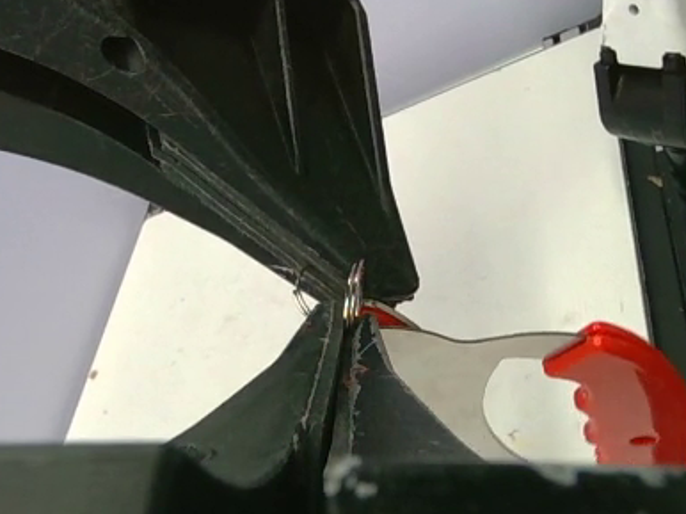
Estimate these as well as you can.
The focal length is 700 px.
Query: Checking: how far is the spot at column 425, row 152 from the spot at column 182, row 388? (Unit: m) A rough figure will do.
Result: That's roughly 0.38 m.
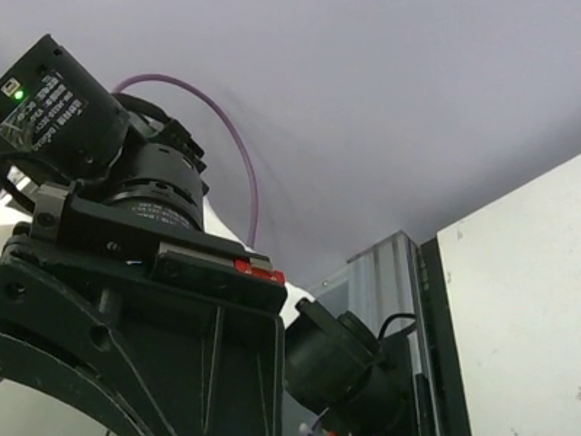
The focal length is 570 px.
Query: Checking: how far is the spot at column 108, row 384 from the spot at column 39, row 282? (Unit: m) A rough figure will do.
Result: That's roughly 0.04 m.
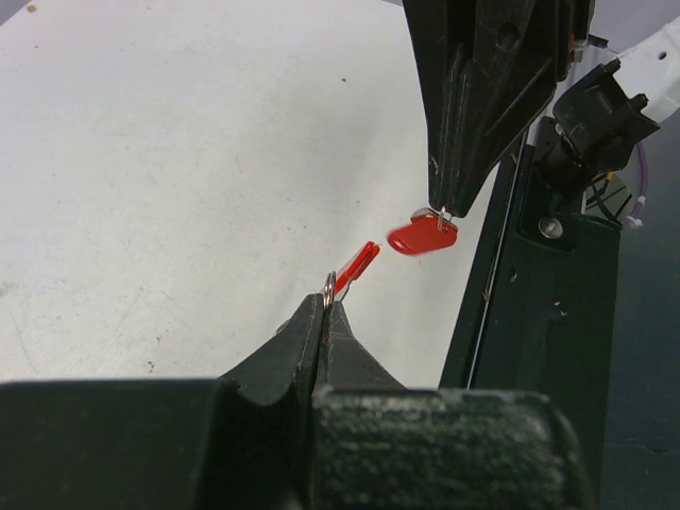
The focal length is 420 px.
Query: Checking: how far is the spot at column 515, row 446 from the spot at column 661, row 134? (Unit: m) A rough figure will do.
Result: That's roughly 0.74 m.
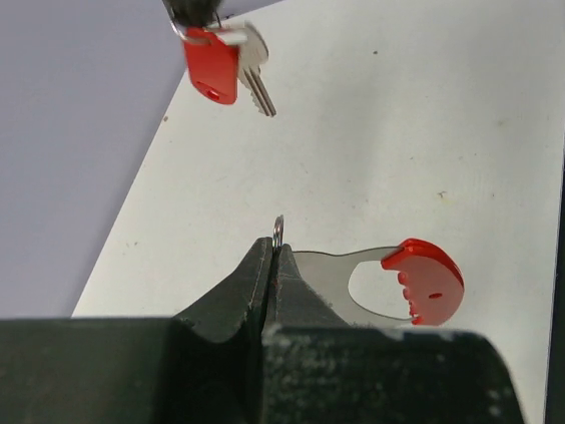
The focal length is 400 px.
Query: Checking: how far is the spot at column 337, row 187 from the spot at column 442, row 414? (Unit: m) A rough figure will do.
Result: That's roughly 0.47 m.
